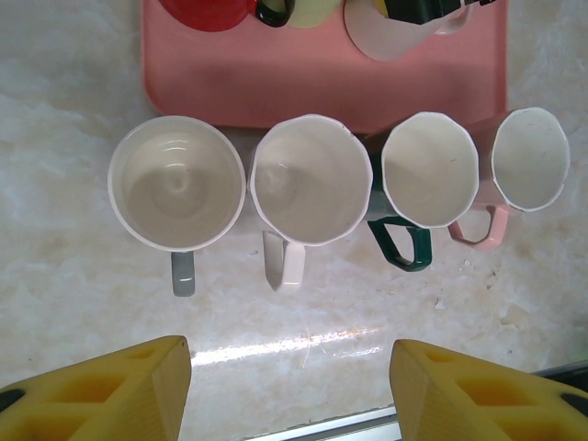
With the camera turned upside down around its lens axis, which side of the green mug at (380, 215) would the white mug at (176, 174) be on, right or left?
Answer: right
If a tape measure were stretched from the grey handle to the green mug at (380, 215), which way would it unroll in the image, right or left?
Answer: right
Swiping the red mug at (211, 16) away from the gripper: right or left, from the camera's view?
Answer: left
